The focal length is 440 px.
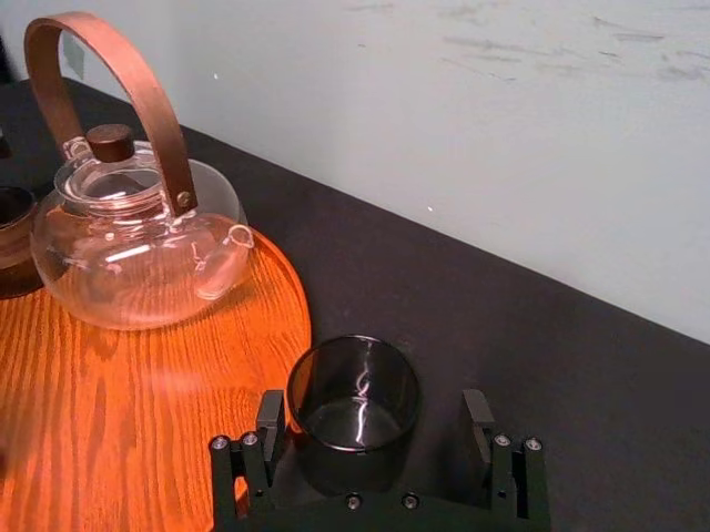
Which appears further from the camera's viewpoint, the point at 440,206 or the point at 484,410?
the point at 440,206

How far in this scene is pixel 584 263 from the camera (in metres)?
0.348

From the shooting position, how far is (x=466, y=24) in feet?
1.023

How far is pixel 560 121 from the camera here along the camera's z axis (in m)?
0.306

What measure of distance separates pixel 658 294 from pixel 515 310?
0.351 feet

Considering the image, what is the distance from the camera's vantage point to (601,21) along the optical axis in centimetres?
26.5

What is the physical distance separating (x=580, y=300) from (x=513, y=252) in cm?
6.9

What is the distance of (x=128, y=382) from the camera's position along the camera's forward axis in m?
0.273

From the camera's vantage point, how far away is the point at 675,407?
0.893ft

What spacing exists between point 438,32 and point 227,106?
28.8cm

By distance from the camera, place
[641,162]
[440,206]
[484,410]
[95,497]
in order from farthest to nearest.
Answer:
[440,206] > [641,162] > [95,497] > [484,410]

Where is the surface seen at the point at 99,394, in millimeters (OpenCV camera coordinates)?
(-159, 75, 267)

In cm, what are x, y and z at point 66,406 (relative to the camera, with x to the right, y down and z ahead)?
(-17.5, 8.0, 26.0)

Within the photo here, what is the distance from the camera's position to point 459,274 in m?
0.364

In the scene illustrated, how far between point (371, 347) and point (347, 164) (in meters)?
0.261

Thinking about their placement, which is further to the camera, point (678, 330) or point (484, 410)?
point (678, 330)

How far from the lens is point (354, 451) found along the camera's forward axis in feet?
0.616

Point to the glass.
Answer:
(353, 405)
